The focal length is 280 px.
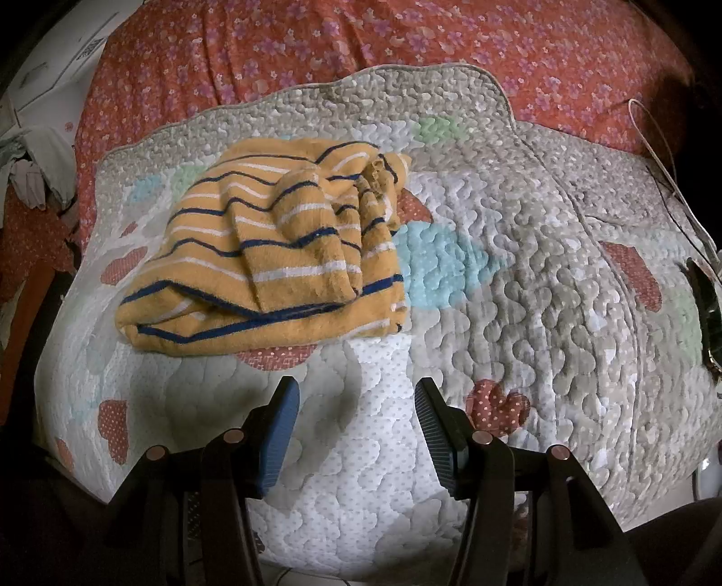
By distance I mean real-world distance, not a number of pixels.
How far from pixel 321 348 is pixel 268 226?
0.09 metres

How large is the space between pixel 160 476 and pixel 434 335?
0.18 metres

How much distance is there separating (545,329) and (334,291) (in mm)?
150

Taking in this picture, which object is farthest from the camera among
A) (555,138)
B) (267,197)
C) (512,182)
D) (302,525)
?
(555,138)

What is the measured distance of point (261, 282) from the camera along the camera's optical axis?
145mm

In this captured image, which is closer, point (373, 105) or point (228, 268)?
point (228, 268)

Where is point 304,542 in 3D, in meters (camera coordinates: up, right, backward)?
(-0.149, -0.033, -0.129)

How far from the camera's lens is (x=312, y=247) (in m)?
0.14

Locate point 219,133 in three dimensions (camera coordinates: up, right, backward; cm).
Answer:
(31.8, -24.9, -38.4)

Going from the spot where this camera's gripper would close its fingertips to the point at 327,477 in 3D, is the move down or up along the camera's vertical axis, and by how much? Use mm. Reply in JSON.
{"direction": "down", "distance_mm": 66}

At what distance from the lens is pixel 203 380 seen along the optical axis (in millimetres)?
164

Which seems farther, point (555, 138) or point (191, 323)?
point (555, 138)

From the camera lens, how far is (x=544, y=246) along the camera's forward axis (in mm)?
192

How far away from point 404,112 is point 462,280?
1.074 ft

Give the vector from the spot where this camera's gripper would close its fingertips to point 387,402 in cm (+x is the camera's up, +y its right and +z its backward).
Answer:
(-2.3, 1.8, -4.0)

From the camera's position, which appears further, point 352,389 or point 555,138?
point 555,138

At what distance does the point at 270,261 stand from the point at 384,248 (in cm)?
7.1

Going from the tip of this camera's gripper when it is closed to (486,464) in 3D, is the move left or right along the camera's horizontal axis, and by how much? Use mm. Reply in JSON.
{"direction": "right", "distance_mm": 35}

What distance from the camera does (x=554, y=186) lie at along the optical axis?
0.23 m

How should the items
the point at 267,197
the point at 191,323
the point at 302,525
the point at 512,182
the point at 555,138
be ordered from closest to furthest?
the point at 302,525 → the point at 191,323 → the point at 267,197 → the point at 512,182 → the point at 555,138

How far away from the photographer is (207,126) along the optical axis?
1.239 ft

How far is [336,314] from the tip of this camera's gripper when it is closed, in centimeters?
4.7

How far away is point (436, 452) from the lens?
0.08 metres

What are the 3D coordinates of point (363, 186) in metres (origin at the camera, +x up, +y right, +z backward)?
(0.103, 0.006, -0.219)

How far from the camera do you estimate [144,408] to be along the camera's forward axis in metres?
0.16

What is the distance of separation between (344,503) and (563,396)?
156 mm

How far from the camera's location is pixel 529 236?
20.2 cm
